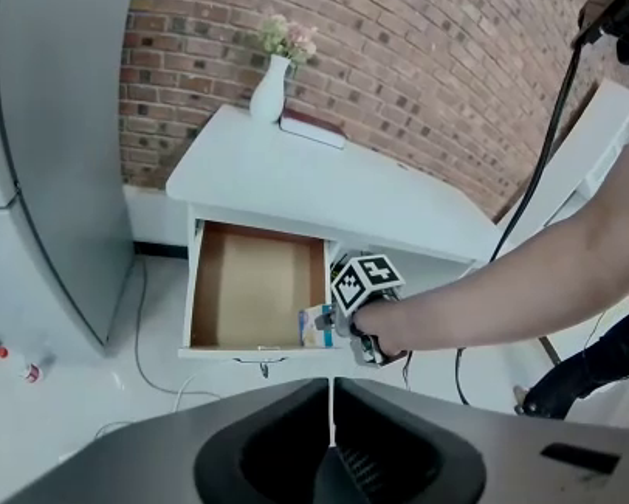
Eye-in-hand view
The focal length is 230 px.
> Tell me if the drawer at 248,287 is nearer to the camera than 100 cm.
Yes.
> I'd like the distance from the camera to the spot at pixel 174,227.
107.3 cm.
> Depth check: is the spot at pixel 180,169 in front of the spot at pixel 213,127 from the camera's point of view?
Yes.
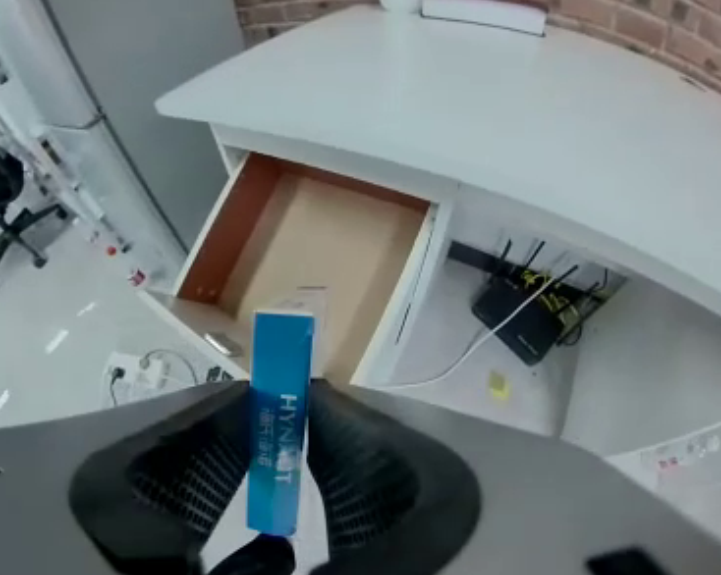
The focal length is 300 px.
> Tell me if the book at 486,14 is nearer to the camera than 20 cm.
No.
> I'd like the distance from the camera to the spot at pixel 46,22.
20.6 cm.
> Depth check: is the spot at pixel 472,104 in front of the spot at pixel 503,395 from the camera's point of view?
Yes.
